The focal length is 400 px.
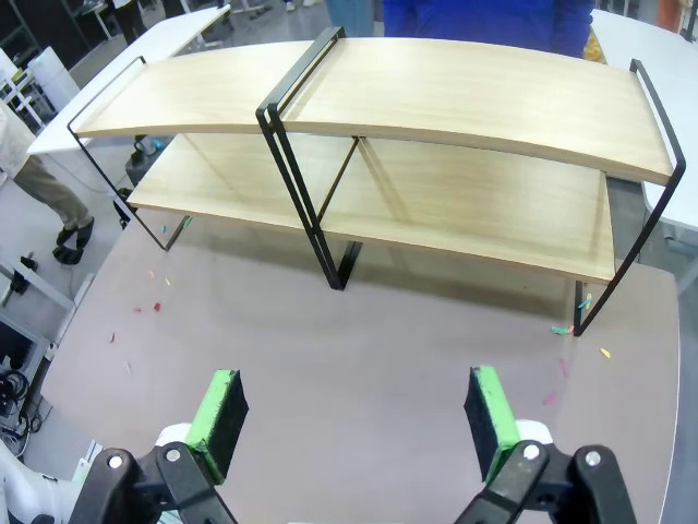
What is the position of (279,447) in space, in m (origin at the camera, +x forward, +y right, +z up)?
(0.538, -0.104, -0.265)

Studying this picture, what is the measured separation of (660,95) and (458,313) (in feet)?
3.016

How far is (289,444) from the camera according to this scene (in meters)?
0.538

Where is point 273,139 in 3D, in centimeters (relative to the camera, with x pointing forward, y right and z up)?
(39.6, -8.1, 13.7)

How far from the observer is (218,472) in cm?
10.1

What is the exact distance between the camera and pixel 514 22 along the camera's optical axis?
0.633 meters

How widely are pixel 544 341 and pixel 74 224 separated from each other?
2721mm

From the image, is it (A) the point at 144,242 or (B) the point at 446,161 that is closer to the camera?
(B) the point at 446,161

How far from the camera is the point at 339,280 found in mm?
639

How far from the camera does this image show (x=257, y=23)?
311.0 cm

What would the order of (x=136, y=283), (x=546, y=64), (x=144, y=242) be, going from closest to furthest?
1. (x=546, y=64)
2. (x=136, y=283)
3. (x=144, y=242)

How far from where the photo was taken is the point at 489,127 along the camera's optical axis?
1.052 feet

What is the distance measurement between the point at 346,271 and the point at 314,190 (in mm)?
163

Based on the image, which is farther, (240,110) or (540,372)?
(540,372)

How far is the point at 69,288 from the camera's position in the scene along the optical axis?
2.073m

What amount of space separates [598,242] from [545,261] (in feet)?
0.280

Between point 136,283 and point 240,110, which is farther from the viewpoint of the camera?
point 136,283

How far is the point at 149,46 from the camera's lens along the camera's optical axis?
1.640 meters

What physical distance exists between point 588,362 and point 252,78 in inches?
24.47

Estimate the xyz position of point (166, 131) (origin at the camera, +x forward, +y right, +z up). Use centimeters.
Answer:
(44.4, -23.5, 17.6)

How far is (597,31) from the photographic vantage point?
100.5 centimetres

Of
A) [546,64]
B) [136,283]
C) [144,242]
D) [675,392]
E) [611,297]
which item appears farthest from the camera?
[144,242]

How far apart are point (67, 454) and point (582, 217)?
224.1 cm
